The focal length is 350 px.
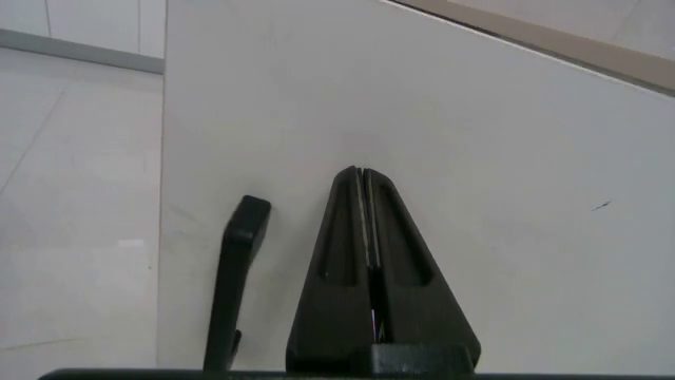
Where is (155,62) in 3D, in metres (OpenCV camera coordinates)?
(-0.859, -0.610, 1.608)

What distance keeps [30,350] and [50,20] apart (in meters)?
1.38

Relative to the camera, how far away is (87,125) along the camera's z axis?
4.205 ft

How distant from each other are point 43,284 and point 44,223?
0.676 feet

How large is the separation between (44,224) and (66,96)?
0.75 metres

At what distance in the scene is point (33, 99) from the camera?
4.237ft

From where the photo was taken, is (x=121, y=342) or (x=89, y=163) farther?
(x=89, y=163)

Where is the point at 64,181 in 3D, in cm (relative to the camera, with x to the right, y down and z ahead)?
(-82.2, -3.4, 102.6)

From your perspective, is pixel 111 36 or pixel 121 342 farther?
pixel 111 36

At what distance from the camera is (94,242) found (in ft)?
2.93

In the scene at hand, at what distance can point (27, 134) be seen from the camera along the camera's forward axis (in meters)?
1.15

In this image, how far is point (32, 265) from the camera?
797 millimetres

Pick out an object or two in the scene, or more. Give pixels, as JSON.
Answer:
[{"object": "handle", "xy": [234, 280]}, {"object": "door panel", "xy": [506, 190]}]

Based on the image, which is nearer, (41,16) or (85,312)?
(85,312)

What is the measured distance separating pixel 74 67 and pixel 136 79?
0.26 meters

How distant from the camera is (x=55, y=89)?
1.39 m

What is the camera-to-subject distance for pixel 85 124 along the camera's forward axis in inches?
50.61

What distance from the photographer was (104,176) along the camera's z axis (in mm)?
1089
